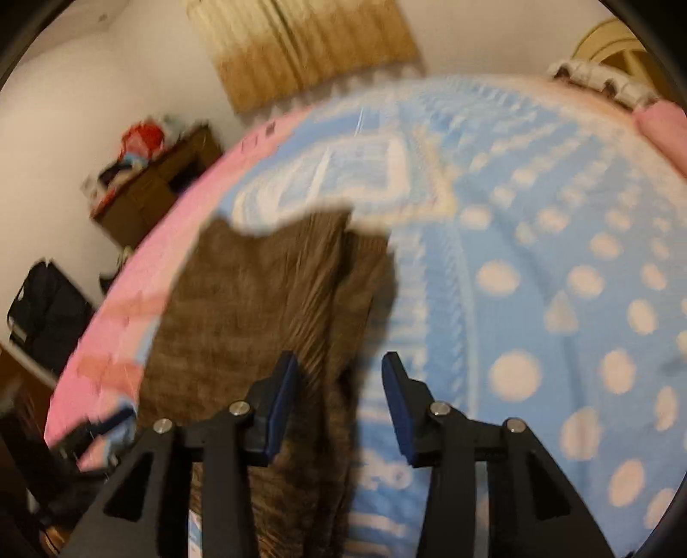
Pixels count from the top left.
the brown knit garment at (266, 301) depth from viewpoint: 18.4 cm.
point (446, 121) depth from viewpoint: 37.4 cm.
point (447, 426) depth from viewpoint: 6.6 cm.
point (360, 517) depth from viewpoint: 9.8 cm.
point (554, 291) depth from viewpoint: 13.3 cm.
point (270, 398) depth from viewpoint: 8.5 cm.
